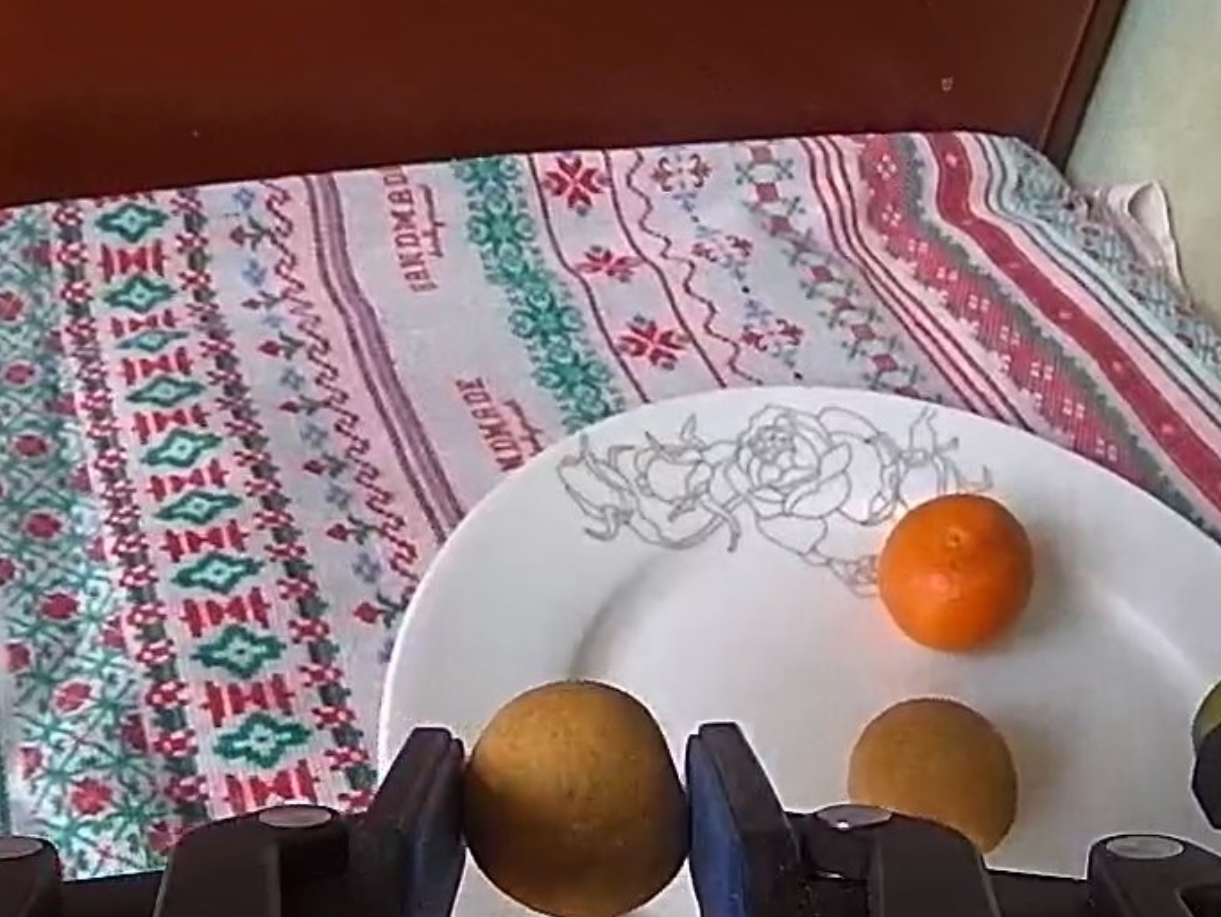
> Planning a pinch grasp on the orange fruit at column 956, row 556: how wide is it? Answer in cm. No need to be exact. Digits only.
3
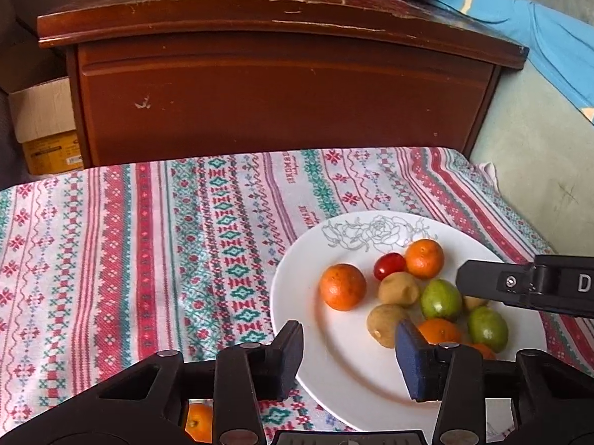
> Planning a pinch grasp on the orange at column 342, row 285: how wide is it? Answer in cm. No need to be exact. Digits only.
3
